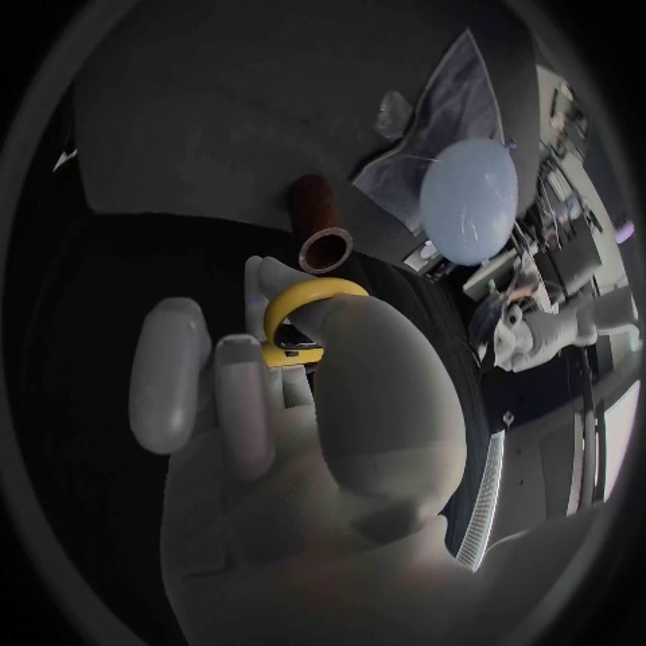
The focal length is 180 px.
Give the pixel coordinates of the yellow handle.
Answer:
(296, 296)

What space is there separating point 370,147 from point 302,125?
12.1 centimetres

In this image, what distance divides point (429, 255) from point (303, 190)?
1.790 ft

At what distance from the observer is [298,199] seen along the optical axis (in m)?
0.257

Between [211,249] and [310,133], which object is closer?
[310,133]

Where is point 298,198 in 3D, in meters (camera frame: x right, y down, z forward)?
(-0.033, -0.154, 0.257)

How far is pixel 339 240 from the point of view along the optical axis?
27.9 cm

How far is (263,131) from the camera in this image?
7.44 inches

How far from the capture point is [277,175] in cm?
25.2

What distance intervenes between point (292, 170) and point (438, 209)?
0.246 metres

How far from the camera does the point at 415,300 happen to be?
144.4 cm

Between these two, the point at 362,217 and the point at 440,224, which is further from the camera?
the point at 362,217

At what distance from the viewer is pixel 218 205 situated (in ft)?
0.839

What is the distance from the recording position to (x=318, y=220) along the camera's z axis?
233 millimetres

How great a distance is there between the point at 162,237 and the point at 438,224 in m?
0.465

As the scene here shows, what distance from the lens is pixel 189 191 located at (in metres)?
0.214

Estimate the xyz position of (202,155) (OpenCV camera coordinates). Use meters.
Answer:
(-0.164, -0.187, 0.182)
